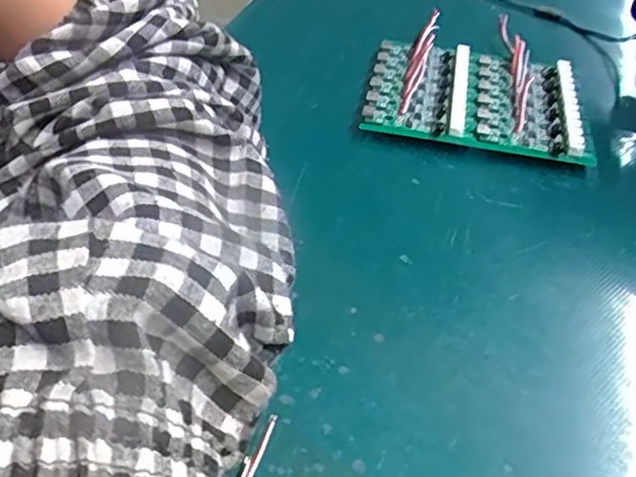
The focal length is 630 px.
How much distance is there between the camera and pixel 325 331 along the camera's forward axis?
0.830 feet

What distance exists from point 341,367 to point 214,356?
10.1 centimetres

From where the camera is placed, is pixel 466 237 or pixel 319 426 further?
pixel 466 237

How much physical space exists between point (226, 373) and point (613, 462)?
14.5 cm

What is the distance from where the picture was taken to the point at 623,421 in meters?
0.23

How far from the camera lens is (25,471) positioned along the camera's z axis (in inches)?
4.44

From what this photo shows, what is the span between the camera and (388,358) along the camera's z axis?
9.68 inches

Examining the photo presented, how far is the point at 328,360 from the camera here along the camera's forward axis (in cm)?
24.2

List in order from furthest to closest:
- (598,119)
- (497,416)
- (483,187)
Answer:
(598,119) > (483,187) > (497,416)

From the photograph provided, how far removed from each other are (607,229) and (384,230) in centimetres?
10.6

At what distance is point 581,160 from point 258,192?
18.9 centimetres

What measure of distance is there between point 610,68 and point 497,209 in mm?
189

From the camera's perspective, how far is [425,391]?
0.23m

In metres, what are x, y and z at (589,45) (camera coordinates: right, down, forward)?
(0.191, -0.135, 0.444)

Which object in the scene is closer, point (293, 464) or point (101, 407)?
point (101, 407)

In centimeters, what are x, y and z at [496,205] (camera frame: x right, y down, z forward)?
(8.8, -1.6, 31.1)

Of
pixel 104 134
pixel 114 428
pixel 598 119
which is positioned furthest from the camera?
pixel 598 119

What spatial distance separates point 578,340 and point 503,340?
1.17 inches

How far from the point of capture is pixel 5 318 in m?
0.13

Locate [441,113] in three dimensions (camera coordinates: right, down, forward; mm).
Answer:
(69, -69, 349)

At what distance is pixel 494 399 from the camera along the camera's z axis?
234 mm

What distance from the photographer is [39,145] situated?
8.38 inches

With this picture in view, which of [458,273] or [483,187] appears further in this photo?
[483,187]
